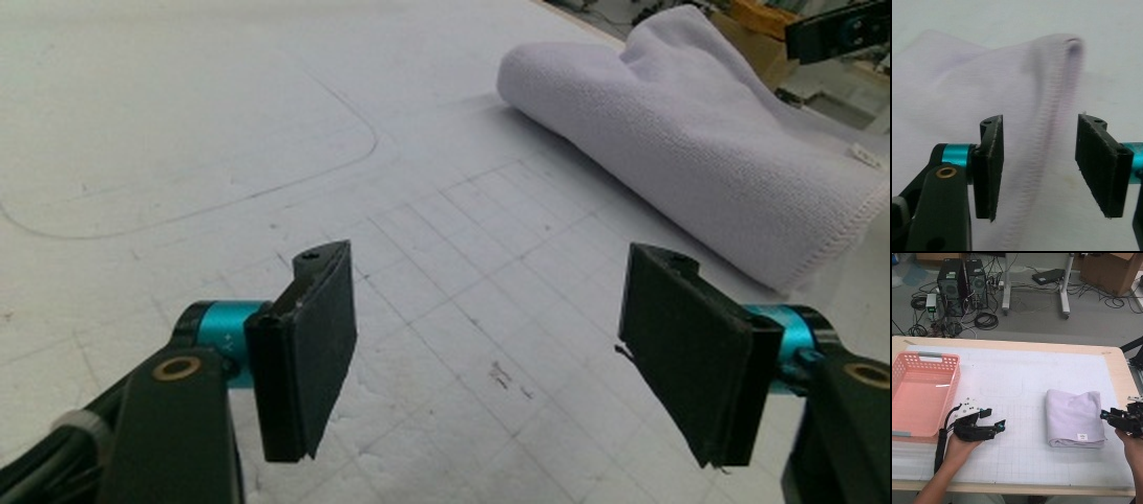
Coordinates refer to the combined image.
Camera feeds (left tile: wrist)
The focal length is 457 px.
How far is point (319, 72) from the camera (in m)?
0.260
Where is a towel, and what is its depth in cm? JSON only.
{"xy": [712, 135], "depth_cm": 20.6}
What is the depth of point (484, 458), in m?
0.125
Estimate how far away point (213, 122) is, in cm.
20.3
